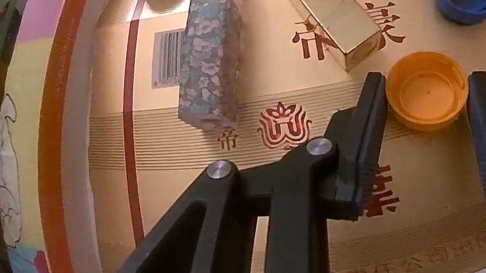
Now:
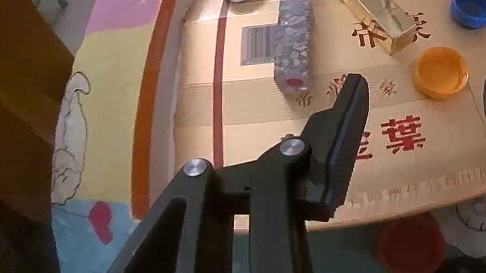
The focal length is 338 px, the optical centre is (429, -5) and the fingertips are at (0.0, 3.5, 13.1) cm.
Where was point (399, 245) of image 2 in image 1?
out of view
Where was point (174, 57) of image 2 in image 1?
[85, 76]
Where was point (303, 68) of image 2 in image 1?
[213, 103]
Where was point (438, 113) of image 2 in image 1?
[420, 156]
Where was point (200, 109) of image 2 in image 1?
[111, 148]
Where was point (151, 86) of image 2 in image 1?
[55, 118]
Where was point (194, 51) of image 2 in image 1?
[104, 68]
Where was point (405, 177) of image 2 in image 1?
[371, 253]
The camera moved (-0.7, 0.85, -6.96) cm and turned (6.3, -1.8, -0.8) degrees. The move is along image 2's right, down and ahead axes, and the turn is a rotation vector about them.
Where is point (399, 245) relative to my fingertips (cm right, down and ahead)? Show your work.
Same point in image 1: out of view, so can't triangulate
Depth ≈ 12.0 cm
Right of the camera ≈ -1.3 cm
Down from the camera ≈ 11.2 cm
From the fingertips = (right, down, depth) − fingertips = (-1.3, 11.2, 12.0) − (0.0, 3.5, 13.1) = (-1.3, 7.7, -1.1) cm
Between the fingers? no
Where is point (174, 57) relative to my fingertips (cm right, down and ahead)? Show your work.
Same point in image 1: (85, 76)
Lens distortion: too large to triangulate
Depth ≈ 16.4 cm
Right of the camera ≈ -15.9 cm
Down from the camera ≈ 3.9 cm
From the fingertips = (right, down, depth) − fingertips = (-15.9, 3.9, 16.4) − (0.0, 3.5, 13.1) = (-15.9, 0.4, 3.3) cm
Between the fingers? no
